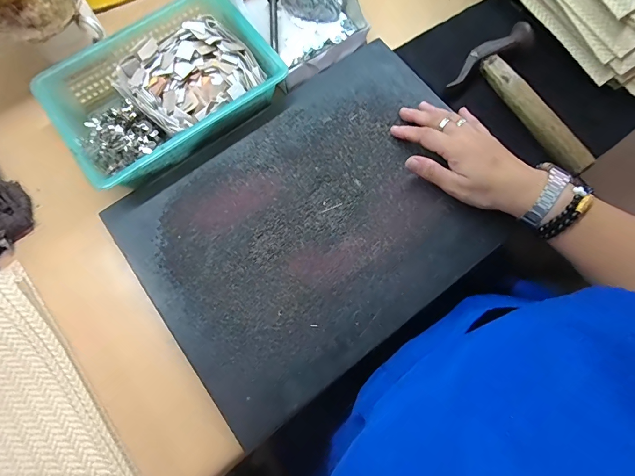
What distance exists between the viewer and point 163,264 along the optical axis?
14.80 inches

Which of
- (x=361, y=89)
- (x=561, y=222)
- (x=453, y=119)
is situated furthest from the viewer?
(x=361, y=89)

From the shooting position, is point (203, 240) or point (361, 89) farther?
point (361, 89)

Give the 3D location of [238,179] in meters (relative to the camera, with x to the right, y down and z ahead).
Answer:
(-0.090, -0.067, 0.403)

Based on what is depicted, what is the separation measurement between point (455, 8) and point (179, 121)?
1.330 ft

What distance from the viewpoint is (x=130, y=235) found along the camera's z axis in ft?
1.261

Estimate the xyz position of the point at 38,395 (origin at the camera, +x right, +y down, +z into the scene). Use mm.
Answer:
(-275, 155, 346)

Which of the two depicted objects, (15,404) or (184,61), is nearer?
(15,404)

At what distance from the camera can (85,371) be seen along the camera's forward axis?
360 millimetres

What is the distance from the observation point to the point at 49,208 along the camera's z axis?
41.7 centimetres

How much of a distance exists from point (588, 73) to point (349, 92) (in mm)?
295

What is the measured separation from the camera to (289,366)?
1.134ft

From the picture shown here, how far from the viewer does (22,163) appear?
42.8cm

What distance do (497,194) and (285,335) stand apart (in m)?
0.256

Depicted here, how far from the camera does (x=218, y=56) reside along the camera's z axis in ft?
1.406

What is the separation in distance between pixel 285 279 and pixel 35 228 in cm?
30.3

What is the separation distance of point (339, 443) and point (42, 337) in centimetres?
32.3

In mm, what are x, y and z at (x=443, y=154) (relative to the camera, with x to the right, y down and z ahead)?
(134, -89, 375)

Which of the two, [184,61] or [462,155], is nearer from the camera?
[462,155]

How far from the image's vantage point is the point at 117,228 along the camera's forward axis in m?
0.388

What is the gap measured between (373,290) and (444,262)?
0.081 meters

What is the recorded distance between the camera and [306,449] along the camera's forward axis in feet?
1.786

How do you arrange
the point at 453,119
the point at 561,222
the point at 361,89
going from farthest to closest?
the point at 361,89
the point at 453,119
the point at 561,222
